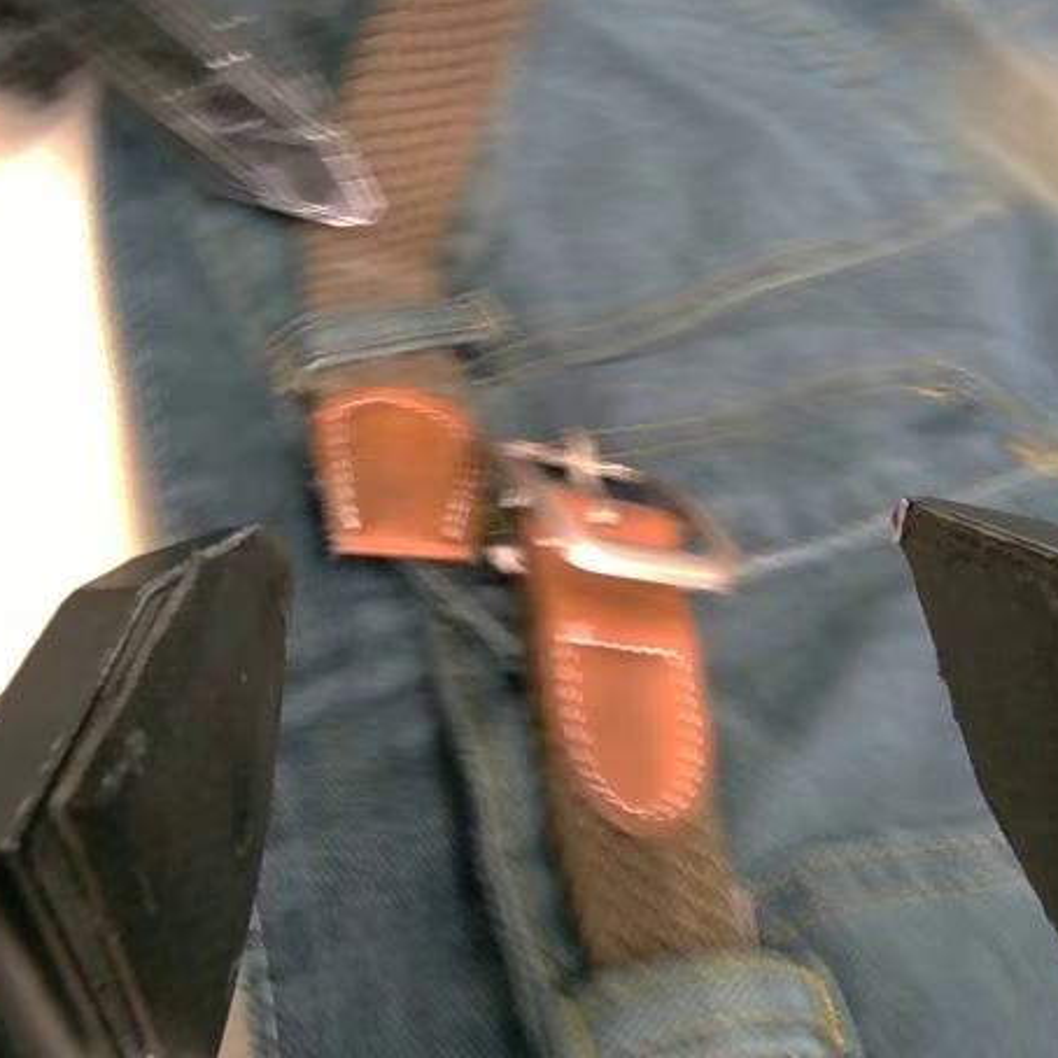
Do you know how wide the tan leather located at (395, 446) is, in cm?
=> The width of the tan leather located at (395, 446) is 3.0 centimeters.
